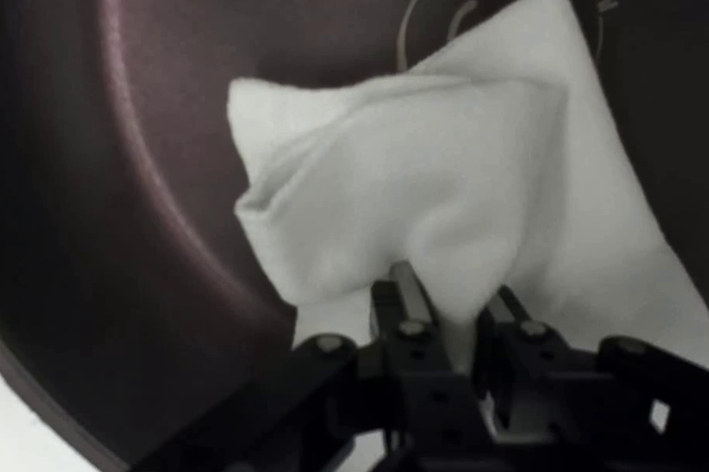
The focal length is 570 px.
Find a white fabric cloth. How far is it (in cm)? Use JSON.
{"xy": [449, 167], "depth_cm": 14.7}
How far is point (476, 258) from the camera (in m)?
0.15
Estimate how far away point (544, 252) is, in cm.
16.1
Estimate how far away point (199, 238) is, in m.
0.19
